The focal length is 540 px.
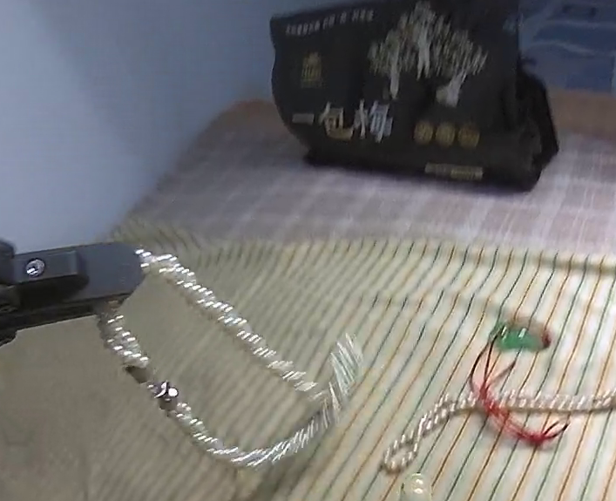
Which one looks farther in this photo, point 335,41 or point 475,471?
point 335,41

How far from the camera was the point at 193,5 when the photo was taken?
0.623 metres

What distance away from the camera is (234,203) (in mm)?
493

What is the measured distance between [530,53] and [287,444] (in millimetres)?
581

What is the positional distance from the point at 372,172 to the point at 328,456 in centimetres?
26.8

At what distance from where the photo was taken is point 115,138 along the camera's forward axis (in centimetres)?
56.6

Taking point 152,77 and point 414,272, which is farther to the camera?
point 152,77

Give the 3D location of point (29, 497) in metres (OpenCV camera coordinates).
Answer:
(-0.199, 0.149, 0.303)

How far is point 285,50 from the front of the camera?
0.461 m

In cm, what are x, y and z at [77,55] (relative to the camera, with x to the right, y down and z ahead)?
(-24.9, -21.9, 51.1)

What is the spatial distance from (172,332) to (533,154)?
287 mm

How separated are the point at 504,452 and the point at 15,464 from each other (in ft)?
1.109

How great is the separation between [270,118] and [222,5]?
0.628 ft

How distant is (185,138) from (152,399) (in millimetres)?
398

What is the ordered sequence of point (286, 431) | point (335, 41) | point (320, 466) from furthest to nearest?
point (335, 41), point (286, 431), point (320, 466)

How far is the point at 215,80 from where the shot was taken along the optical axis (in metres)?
0.671

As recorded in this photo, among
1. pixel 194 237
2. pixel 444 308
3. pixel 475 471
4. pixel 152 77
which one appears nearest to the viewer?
pixel 475 471

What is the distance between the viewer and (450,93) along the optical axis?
36.2 cm

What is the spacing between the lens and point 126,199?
586 millimetres

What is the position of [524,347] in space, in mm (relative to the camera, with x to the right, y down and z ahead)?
(110, 47, 253)

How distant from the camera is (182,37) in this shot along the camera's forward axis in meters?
0.617

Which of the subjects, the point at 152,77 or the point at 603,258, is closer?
the point at 603,258

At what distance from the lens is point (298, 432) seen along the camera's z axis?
0.264 metres
